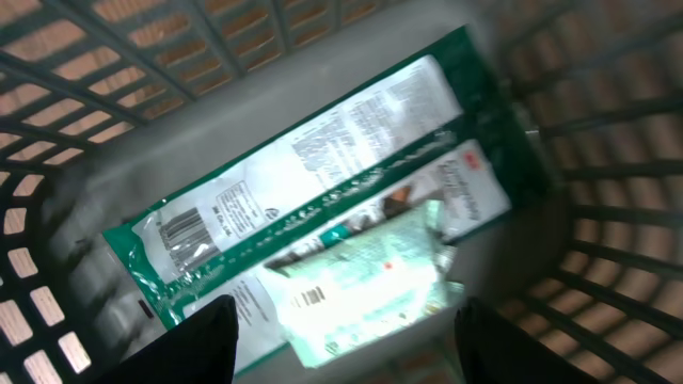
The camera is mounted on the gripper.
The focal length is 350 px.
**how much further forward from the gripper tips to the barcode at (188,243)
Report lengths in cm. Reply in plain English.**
Approximately 12.9 centimeters.

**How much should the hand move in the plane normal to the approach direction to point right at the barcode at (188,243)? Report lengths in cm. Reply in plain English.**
Go 10.8 centimeters to the left and 6.5 centimeters down.

